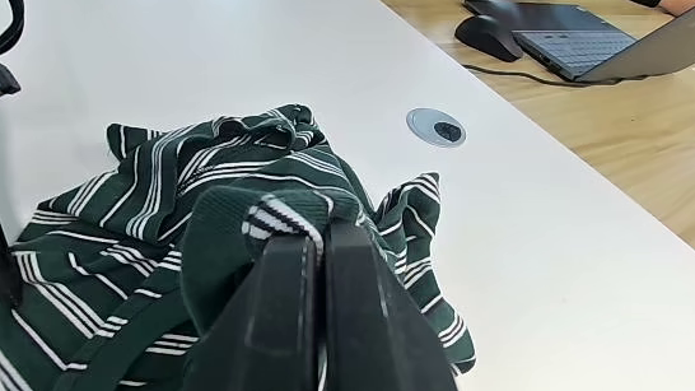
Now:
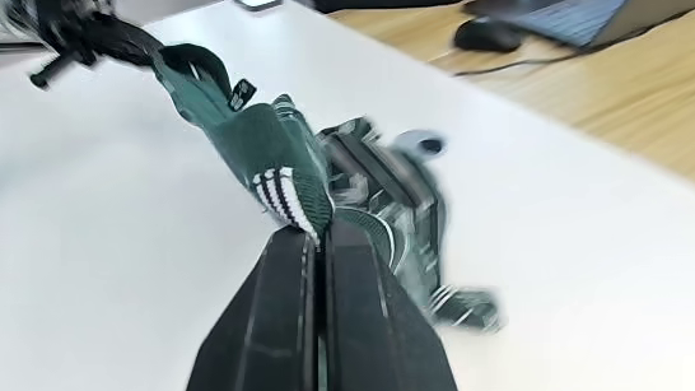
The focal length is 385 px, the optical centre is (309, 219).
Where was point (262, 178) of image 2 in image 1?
moved
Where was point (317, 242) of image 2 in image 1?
on the gripper
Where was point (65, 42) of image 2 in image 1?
out of view
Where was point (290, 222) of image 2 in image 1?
on the gripper
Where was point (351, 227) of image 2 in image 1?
on the gripper
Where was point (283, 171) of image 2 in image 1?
moved
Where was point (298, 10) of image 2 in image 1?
out of view
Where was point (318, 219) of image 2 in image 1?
on the gripper
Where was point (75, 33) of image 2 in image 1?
out of view
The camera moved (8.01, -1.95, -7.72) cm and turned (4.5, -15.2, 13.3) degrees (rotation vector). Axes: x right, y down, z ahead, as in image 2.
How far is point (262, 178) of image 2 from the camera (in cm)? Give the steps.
Same point in image 1: it moved, so can't triangulate
Estimated depth ~ 9.4 cm
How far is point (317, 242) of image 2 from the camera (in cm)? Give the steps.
Same point in image 1: it moves with the camera, so can't triangulate
Estimated depth ~ 8.3 cm
